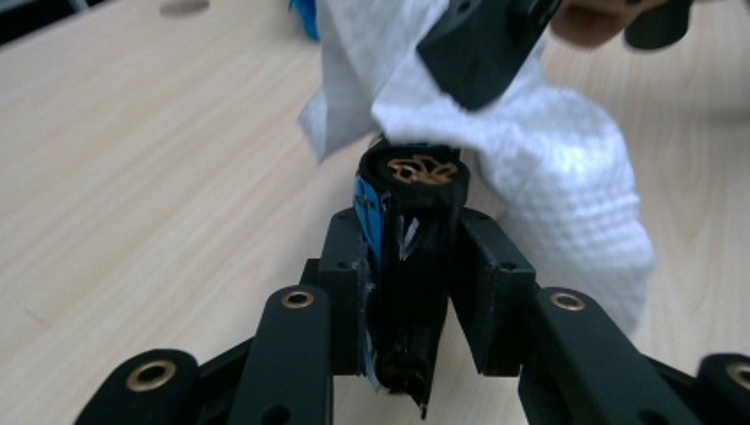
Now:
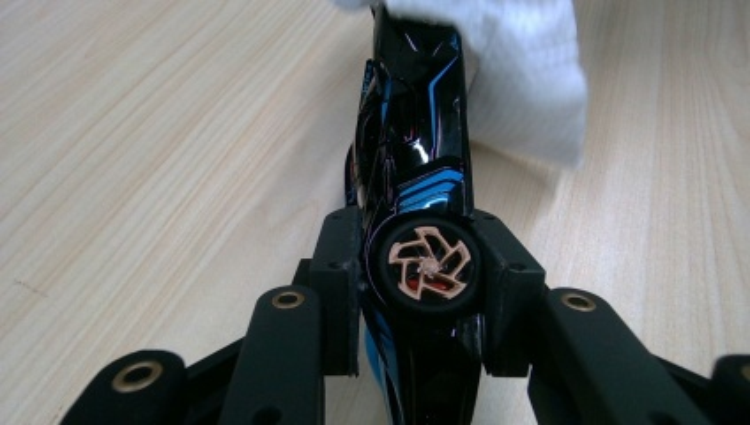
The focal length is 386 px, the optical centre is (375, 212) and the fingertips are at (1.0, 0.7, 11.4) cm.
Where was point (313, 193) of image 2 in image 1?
[303, 252]
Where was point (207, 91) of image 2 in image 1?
[221, 155]
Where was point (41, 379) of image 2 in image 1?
[35, 405]
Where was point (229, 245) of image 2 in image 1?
[222, 294]
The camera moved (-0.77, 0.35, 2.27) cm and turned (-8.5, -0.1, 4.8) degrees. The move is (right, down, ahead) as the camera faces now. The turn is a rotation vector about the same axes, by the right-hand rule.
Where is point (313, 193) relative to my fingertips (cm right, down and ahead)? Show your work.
Same point in image 1: (303, 252)
Lens distortion: small
Without the rotation = (303, 252) rotated by (8.5, 0.1, -4.8) degrees = (305, 200)
Disparity in x = 305 - 313 = -8 px, too small to triangulate
Estimated depth ≈ 17.0 cm
Right of the camera = (x - centre x) × depth / focal length = (313 - 375) × 17.0 / 386 = -2.7 cm
Down from the camera = (y - centre y) × depth / focal length = (193 - 212) × 17.0 / 386 = -0.8 cm
Offset = (right, down, depth) - fingertips = (-2.7, -0.8, 17.0) - (1.0, 0.7, 11.4) = (-3.7, -1.5, 5.6) cm
Is that point where the fingertips would close? no
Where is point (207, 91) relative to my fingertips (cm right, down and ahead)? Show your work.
Same point in image 1: (221, 155)
Lens distortion: small, but the parallax is too slight for a reliable depth
Estimated depth ≈ 21.0 cm
Right of the camera = (x - centre x) × depth / focal length = (207 - 375) × 21.0 / 386 = -9.1 cm
Down from the camera = (y - centre y) × depth / focal length = (91 - 212) × 21.0 / 386 = -6.6 cm
Offset = (right, down, depth) - fingertips = (-9.1, -6.6, 21.0) - (1.0, 0.7, 11.4) = (-10.1, -7.3, 9.6) cm
Is that point where the fingertips would close? no
